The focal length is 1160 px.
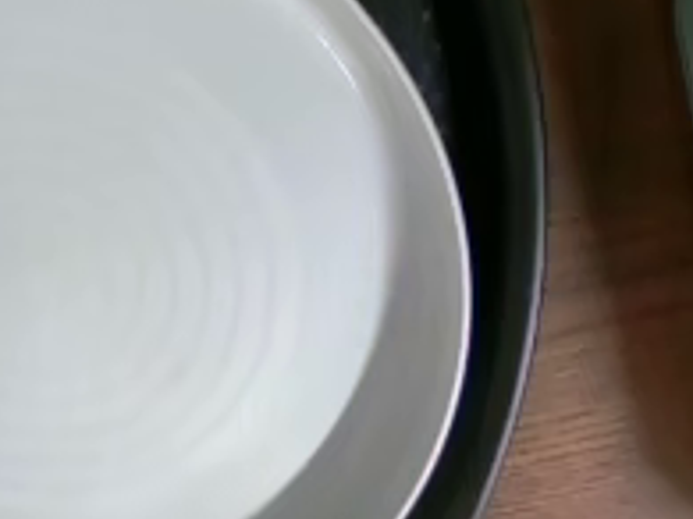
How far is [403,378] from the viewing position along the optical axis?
25.0cm

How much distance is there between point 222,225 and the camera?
0.25 m

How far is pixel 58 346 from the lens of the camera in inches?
10.24

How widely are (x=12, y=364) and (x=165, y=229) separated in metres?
0.05

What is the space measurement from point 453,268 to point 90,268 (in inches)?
3.16

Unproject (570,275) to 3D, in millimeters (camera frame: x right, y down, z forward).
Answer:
(50, 3, 258)

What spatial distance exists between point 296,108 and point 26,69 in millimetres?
58

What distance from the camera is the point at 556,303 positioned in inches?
10.23

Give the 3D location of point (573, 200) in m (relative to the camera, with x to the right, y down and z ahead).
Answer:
(0.050, -0.013, 0.252)

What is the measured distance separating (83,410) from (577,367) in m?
0.11

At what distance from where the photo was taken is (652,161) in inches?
9.82

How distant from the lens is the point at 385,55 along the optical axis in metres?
0.22

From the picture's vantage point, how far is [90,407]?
0.26m

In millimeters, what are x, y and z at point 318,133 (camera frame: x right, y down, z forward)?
(-6, -27, 242)

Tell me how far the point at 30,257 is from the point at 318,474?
0.263ft

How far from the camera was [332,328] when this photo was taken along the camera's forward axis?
0.838 feet

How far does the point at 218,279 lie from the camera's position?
0.25 meters
